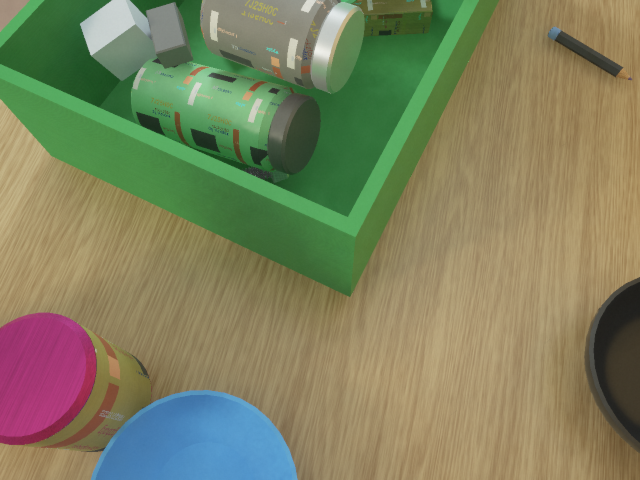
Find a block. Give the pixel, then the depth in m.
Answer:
[169, 35], 0.409 m

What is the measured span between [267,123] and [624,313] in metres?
0.300

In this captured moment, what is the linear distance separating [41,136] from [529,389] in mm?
437

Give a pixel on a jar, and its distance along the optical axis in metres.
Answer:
(228, 114), 0.399 metres

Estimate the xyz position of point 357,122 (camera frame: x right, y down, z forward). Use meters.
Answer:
(0.034, -0.107, 0.494)

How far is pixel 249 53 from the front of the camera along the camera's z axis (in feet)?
1.247

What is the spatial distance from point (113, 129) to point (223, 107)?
8.2 cm

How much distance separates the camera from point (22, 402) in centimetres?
29.8

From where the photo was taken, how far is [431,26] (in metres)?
0.537

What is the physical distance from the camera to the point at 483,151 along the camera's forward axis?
482 millimetres

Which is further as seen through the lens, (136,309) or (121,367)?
(136,309)

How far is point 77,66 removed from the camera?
461mm

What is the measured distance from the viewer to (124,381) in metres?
0.350

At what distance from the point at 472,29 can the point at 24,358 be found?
395 millimetres

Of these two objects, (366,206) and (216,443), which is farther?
(216,443)

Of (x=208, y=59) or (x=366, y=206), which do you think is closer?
(x=366, y=206)

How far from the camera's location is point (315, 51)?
0.359 m

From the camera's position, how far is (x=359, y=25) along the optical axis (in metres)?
0.381

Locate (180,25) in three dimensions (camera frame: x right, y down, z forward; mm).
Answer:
(-106, -163, 412)
